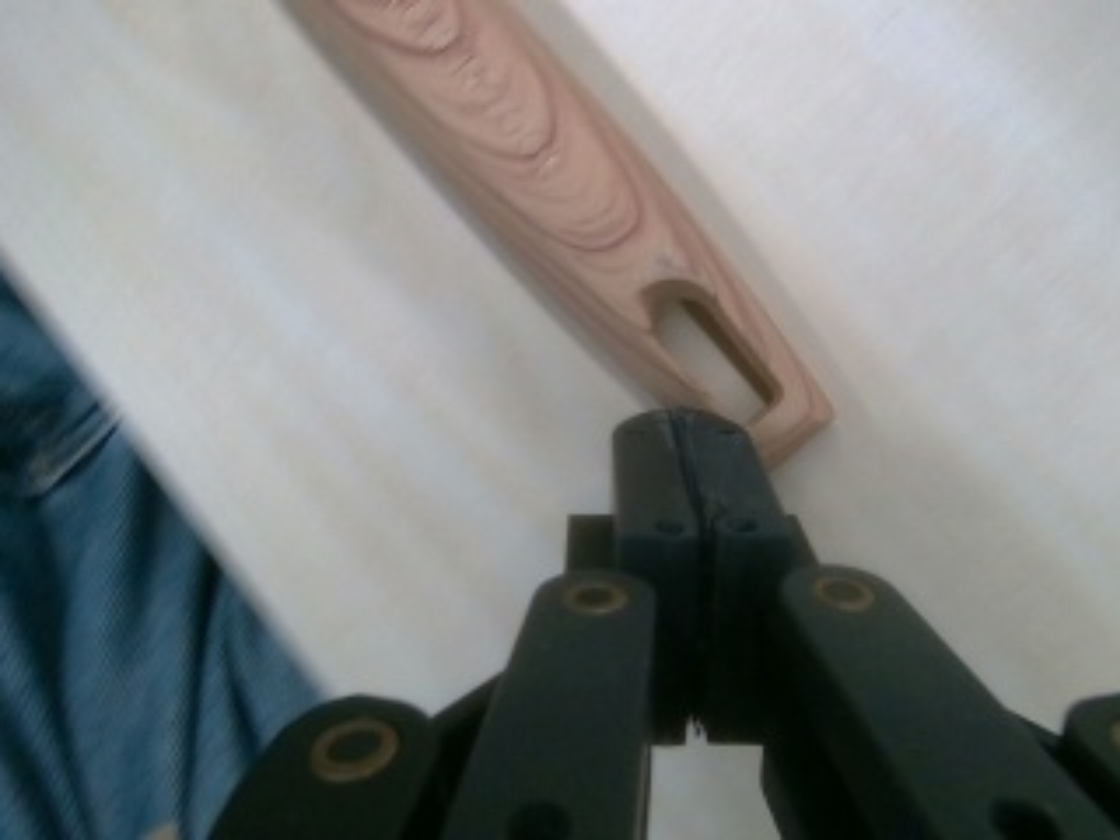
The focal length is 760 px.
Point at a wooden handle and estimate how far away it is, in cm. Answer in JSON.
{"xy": [505, 124], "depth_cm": 11.1}
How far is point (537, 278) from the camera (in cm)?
11.5
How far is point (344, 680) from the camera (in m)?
0.14
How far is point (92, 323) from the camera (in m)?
0.14
